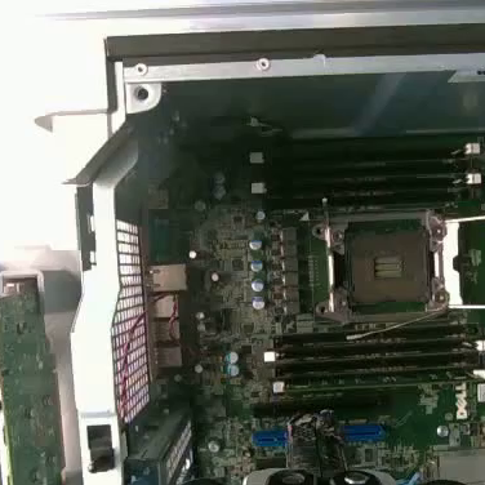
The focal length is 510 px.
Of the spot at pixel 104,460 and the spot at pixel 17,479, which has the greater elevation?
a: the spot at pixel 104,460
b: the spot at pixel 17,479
a: the spot at pixel 104,460
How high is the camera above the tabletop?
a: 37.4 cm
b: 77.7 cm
a: 37.4 cm
